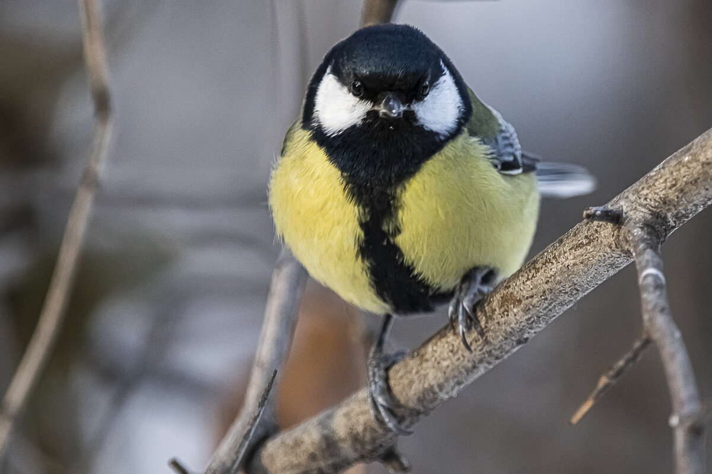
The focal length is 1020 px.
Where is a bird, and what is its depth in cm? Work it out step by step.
Position in the image: (405, 188)
Edge pixels: (374, 26), (408, 433)
Apparent size = √((408 - 374)² + (433 - 26)²) = 408 px
True size ≈ 9.7 cm
Depth = focal length · true size / apparent size = 1020 · 9.7 / 408 = 24.2 cm
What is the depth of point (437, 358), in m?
0.238
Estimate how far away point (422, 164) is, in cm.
23.8
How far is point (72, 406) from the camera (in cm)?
34.9
